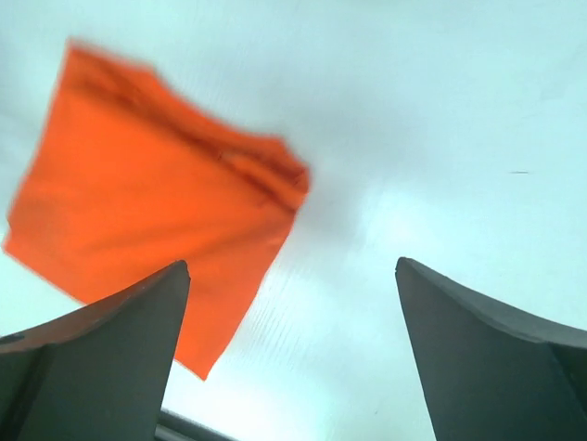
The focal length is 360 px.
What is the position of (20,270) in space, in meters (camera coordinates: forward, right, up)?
(0.357, -0.272, -0.050)

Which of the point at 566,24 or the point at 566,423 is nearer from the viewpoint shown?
the point at 566,423

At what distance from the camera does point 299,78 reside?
0.321 m

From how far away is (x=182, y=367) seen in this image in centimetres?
35.5

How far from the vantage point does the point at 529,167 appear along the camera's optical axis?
315 millimetres

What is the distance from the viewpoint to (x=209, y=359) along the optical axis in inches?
12.76

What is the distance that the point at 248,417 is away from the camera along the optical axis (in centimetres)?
35.6

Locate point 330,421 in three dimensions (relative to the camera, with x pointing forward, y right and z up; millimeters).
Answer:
(351, 37, -198)

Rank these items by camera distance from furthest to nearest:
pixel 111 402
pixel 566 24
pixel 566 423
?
1. pixel 566 24
2. pixel 111 402
3. pixel 566 423

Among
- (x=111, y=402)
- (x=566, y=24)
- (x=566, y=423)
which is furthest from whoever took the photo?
(x=566, y=24)

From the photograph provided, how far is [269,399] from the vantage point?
1.158 ft

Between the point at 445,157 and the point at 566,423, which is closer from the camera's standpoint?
the point at 566,423

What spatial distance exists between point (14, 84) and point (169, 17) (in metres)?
0.162

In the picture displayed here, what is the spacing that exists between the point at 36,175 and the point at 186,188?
5.66 inches

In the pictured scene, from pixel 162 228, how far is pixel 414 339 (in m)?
0.247

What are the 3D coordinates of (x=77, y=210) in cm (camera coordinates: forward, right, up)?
(32.0, -19.2, 0.9)

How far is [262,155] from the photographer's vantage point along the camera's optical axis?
0.321 m

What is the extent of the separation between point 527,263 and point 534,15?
212 mm

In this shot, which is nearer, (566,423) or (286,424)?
(566,423)

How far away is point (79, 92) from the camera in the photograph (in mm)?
314

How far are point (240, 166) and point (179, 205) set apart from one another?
0.063m

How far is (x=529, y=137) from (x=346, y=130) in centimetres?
16.0

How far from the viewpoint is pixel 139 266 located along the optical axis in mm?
314
